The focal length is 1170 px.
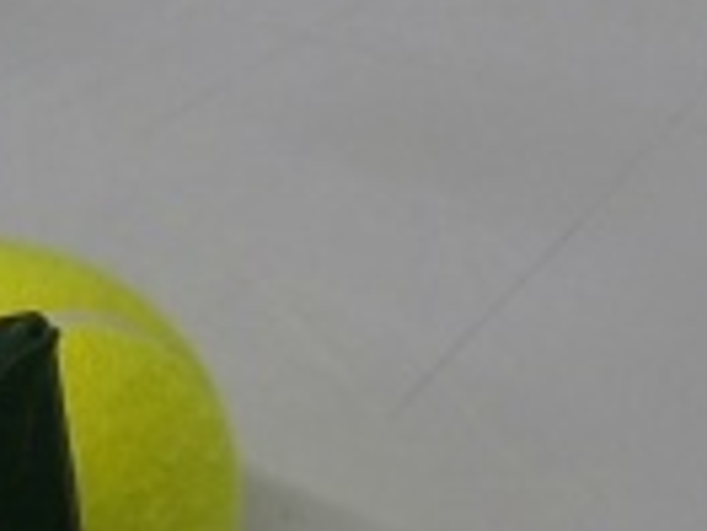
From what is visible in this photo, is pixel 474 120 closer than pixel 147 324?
No

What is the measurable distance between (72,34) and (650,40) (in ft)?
0.574

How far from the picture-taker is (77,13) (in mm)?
388

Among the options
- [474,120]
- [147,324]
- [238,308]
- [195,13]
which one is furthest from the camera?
[195,13]

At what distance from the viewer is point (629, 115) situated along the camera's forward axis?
305 mm

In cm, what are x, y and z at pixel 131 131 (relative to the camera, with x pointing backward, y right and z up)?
(-31.6, -5.5, 3.4)

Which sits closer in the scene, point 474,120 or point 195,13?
point 474,120

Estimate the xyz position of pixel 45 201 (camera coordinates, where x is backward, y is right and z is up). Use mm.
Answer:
(-289, -70, 15)

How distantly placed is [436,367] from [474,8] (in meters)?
0.182

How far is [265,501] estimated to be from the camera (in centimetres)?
19.7

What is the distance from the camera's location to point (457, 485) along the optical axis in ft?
0.642

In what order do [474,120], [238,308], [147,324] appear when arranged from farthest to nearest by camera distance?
[474,120], [238,308], [147,324]

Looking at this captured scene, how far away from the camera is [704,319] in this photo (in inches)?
8.99

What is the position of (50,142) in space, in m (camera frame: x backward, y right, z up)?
(-0.313, -0.075, 0.031)

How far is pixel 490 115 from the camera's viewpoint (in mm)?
310

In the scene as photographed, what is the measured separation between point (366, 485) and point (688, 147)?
139 millimetres

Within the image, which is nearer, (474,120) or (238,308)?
(238,308)

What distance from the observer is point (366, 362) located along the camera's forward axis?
0.741 feet

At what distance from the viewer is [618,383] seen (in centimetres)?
21.4

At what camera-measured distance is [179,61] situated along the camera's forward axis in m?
0.352

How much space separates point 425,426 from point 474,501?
21 mm

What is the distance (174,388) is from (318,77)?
200 mm

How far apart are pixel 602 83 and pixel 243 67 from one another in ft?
0.338
